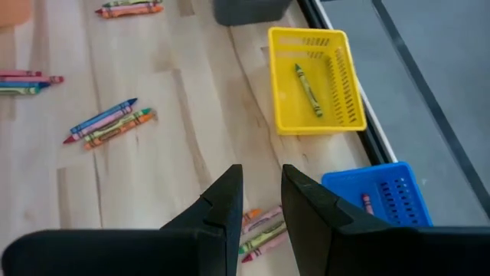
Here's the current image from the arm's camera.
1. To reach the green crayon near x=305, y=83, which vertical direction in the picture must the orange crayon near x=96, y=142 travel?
up
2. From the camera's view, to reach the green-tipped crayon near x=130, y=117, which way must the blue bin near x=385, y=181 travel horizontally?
left
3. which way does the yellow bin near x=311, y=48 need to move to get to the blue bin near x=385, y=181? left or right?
right
